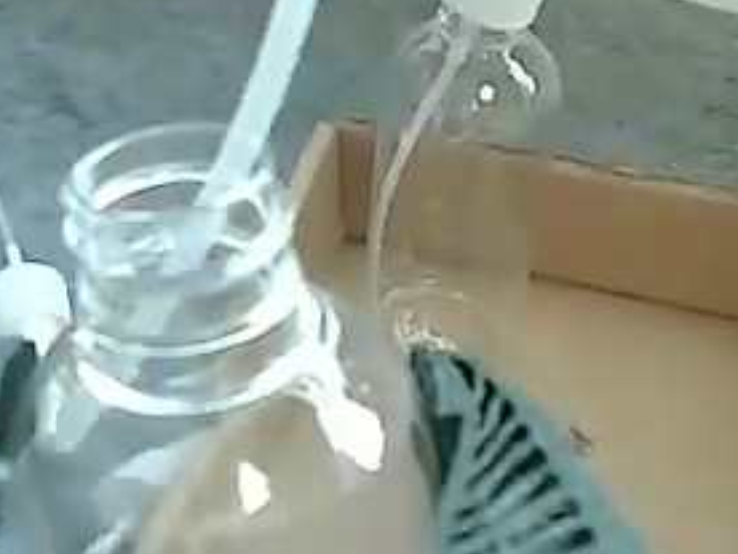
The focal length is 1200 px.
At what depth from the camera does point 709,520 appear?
298 mm

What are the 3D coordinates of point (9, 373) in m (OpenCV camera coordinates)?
(-0.034, 0.009, 0.112)

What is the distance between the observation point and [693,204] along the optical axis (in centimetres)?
32.7

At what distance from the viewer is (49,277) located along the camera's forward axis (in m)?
0.314

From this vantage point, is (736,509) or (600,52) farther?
(600,52)

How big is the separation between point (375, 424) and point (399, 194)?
19.6 cm

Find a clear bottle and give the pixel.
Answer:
(188, 488)

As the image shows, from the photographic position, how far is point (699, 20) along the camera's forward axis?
469 millimetres

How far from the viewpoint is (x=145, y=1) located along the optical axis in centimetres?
45.6

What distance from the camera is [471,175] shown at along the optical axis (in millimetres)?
286

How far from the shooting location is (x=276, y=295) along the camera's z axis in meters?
0.105

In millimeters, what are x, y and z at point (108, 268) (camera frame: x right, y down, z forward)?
(-22, -1, 100)

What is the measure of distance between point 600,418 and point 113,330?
0.756 feet

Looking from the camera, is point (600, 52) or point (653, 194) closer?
point (653, 194)

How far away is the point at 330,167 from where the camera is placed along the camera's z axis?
0.334m

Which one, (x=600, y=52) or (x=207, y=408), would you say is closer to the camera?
(x=207, y=408)

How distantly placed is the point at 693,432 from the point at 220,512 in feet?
0.763
